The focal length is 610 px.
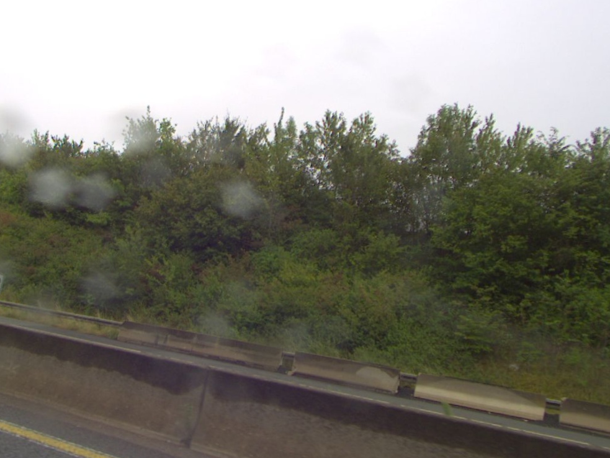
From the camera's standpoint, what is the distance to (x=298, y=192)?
4052cm

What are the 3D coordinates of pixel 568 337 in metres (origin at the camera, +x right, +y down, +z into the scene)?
(11.13, 4.59, 28.53)

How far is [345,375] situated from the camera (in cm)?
2281

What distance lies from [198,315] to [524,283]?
51.5 feet

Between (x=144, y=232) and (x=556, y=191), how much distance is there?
77.5 feet

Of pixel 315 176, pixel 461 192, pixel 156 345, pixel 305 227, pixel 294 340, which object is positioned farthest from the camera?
pixel 315 176

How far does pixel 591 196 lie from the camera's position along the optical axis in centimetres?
2905

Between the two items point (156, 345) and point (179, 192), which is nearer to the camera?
point (156, 345)

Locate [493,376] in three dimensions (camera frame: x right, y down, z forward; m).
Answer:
(7.40, 5.74, 25.85)

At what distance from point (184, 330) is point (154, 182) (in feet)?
53.4

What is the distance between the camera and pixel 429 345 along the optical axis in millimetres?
27648

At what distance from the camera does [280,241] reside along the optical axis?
123 feet

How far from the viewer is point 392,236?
35.0 meters

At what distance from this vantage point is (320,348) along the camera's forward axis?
89.2ft

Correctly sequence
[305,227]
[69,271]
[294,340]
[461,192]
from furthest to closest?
[305,227], [69,271], [461,192], [294,340]

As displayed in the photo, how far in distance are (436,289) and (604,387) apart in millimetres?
7822

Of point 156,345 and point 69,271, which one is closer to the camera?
point 156,345

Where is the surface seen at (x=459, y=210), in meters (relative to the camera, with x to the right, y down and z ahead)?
(7.49, -0.81, 32.57)

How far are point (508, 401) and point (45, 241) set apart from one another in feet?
95.1

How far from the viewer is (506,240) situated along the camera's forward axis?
30.6 meters

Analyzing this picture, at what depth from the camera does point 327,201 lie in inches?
1616

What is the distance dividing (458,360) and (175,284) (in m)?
15.7

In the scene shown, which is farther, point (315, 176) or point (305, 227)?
point (315, 176)
